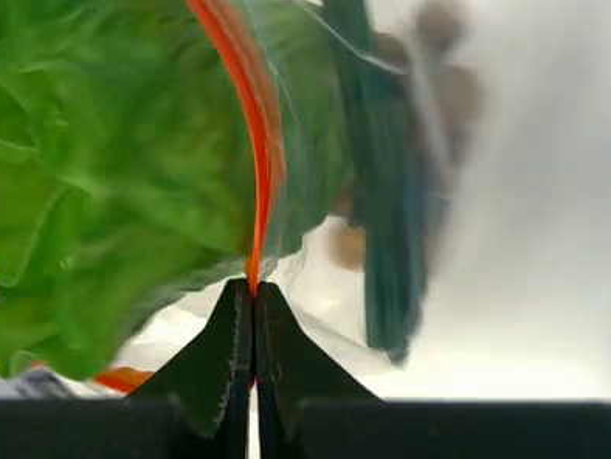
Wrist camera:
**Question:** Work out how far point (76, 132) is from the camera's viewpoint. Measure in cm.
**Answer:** Approximately 12.8 centimeters

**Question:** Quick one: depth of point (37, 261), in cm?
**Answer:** Approximately 13.6 centimeters

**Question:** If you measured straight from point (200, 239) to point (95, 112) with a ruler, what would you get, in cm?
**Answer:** Approximately 3.6 centimeters

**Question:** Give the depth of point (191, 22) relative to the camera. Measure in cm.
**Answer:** Approximately 13.9 centimeters

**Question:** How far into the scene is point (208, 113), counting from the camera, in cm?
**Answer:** Approximately 13.9 centimeters

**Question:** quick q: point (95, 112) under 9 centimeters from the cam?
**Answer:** No

